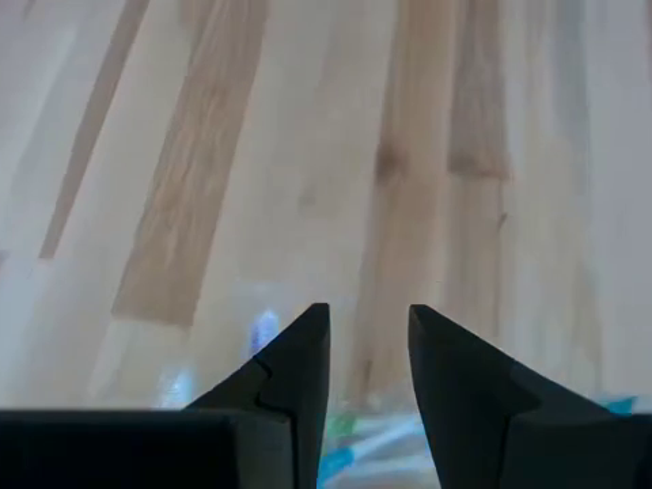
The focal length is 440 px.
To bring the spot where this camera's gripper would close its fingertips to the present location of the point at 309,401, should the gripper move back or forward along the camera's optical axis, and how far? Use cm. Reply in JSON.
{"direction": "back", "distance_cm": 3.8}

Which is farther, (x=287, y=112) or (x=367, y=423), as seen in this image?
(x=287, y=112)

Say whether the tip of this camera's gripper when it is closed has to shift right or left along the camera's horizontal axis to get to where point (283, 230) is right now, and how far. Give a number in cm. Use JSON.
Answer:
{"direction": "left", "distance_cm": 3.6}

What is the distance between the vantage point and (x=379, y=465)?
0.206 meters

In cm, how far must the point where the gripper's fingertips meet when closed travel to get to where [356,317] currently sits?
13.2

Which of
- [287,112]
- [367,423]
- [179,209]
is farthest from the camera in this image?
[287,112]

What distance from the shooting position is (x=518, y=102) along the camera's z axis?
0.934 ft

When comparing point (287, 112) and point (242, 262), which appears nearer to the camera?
point (242, 262)

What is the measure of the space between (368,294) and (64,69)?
0.256m

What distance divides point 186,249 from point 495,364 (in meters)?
0.213

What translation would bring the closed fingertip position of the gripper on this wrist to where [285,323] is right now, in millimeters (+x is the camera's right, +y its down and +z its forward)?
(-33, 24, 130)

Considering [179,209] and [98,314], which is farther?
[179,209]

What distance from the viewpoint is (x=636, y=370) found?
227mm

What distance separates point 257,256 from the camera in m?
0.253

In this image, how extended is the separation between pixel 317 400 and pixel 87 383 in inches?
7.88

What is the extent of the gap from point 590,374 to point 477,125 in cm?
15.8

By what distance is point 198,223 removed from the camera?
0.853 feet

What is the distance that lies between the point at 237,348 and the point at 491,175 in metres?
0.180

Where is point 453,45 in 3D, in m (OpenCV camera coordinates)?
(0.087, -0.137, 0.301)

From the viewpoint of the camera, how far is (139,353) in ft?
0.771

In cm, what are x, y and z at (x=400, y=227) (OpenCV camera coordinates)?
(4.3, -1.0, 25.7)

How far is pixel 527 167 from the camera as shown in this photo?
269 mm

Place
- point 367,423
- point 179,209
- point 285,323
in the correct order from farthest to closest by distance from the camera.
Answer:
point 179,209
point 285,323
point 367,423

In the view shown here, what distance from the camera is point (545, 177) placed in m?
0.266

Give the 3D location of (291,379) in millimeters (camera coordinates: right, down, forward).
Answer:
(-5, 21, 67)

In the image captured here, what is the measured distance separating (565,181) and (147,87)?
0.900ft

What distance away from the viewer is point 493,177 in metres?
0.267
